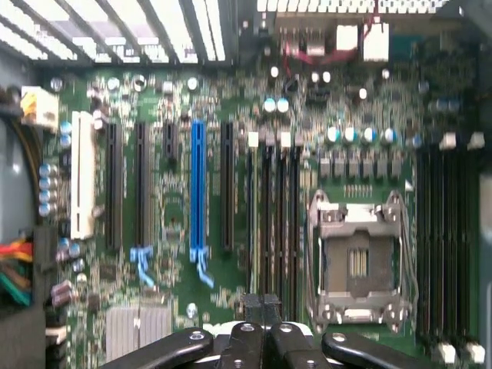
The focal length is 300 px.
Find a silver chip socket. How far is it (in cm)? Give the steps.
Location: (359, 257)
Edge pixels: (358, 322), (359, 203)
Size in the image = √((359 − 358)² + (322 − 203)²) = 119 px
True size ≈ 8.6 cm
Depth = focal length × true size / size in the image = 300 × 8.6 / 119 = 21.7 cm
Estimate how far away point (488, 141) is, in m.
0.215
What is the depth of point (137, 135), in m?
0.212
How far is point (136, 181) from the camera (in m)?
0.215
